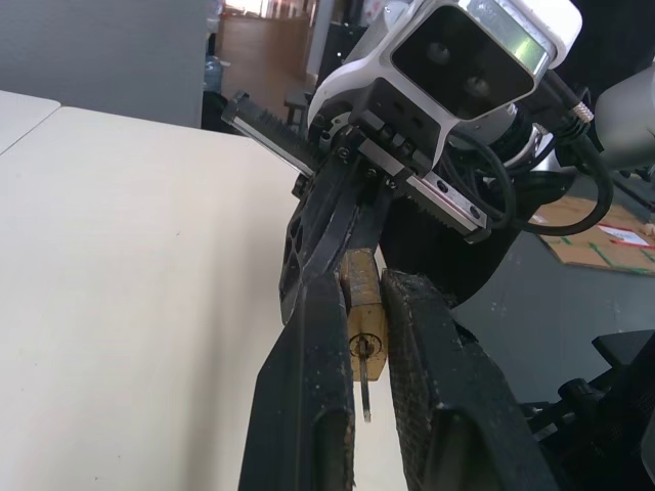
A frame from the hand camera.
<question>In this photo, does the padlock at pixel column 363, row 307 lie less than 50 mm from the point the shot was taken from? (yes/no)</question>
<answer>No</answer>
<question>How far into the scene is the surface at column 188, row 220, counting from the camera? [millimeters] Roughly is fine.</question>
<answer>Approximately 386 mm.</answer>
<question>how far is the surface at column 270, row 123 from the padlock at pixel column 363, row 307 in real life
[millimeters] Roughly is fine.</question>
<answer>~107 mm</answer>
